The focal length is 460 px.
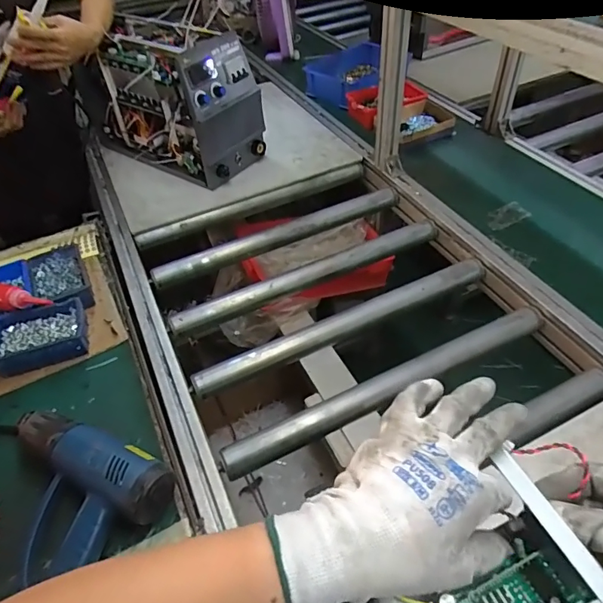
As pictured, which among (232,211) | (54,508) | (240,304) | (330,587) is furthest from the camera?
(232,211)

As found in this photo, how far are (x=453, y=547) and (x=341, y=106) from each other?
4.816 ft

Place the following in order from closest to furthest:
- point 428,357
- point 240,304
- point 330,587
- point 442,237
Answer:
point 330,587
point 428,357
point 240,304
point 442,237

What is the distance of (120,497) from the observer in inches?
21.27

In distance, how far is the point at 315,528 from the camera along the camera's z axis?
25.5cm

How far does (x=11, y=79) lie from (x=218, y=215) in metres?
0.538

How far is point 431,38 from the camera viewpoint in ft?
5.527

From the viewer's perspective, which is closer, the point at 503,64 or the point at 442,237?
the point at 442,237

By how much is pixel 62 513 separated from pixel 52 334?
1.057 ft

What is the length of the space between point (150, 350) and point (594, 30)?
81.6cm

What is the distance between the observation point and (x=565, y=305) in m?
0.792

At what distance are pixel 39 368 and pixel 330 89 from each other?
48.22 inches

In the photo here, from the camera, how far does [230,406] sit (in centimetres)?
137.2

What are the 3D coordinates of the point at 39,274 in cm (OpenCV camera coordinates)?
(-49.7, -5.2, 87.7)

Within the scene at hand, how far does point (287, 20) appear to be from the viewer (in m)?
1.714

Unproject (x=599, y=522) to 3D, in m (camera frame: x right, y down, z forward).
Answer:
(0.184, 0.136, 0.285)

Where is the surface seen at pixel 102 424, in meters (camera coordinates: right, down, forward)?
(-0.299, 0.185, 0.695)

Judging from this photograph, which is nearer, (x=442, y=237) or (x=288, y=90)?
(x=442, y=237)

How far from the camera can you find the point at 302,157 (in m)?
1.255

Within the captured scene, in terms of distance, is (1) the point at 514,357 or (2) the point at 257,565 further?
(1) the point at 514,357

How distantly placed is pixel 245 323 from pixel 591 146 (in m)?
1.500

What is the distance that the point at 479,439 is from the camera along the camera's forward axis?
0.295 metres

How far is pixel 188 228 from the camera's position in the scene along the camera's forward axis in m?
1.120
